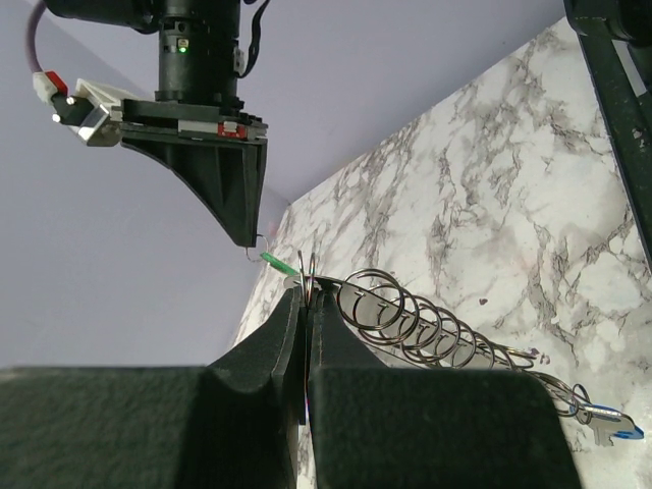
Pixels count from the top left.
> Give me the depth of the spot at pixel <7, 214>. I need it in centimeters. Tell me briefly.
The range from the camera to the spot at pixel <7, 214> is 63.9 centimeters.
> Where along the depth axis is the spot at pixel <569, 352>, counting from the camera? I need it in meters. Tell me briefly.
The camera is separated from the spot at pixel <569, 352> by 0.311 meters.
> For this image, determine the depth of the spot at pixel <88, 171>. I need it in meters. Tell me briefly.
The camera is separated from the spot at pixel <88, 171> by 0.748 meters.
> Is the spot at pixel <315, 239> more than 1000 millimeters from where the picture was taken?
No
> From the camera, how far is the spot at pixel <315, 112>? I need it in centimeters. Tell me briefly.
The camera is separated from the spot at pixel <315, 112> by 84.4 centimeters.
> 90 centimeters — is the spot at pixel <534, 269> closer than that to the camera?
Yes
